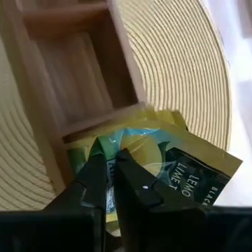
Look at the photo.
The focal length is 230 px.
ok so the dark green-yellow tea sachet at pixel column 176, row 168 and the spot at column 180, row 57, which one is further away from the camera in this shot The spot at column 180, row 57
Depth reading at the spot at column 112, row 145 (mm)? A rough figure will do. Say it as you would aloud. One hundred nine millimetres
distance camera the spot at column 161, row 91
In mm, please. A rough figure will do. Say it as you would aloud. Two hundred fifty millimetres
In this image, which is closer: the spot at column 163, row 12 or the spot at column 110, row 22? The spot at column 110, row 22
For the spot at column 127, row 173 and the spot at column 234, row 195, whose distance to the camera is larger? The spot at column 234, row 195
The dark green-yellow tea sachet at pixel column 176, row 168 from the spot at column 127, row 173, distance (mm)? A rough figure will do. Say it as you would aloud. Forty-six millimetres
